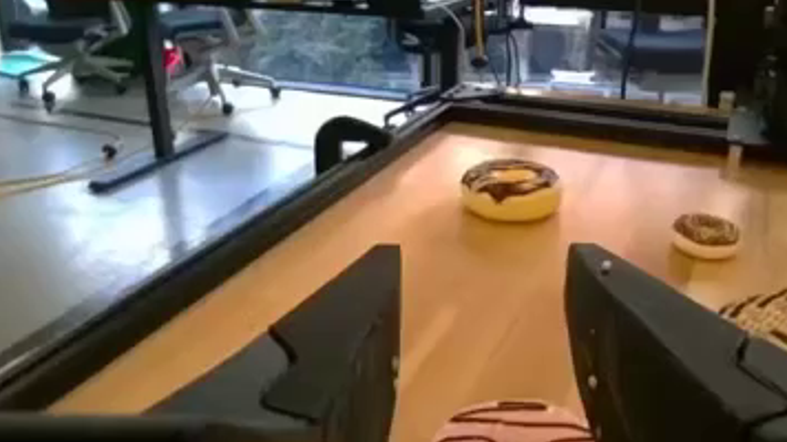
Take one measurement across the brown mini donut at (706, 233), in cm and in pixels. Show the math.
Real size ~ 4.4 cm
Edges: (676, 232), (739, 241)
Apparent size = sqrt((739 - 676)**2 + (241 - 232)**2) = 64 px
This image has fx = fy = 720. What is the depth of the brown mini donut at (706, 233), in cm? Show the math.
Distance = focal length * real size / apparent size = 720 * 4.4 / 64 = 49.5 cm
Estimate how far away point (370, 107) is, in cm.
350.4
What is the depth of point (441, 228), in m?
0.563
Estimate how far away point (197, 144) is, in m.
3.208
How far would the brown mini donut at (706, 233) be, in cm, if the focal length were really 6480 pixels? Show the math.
Distance = focal length * real size / apparent size = 6480 * 4.4 / 64 = 445.5 cm
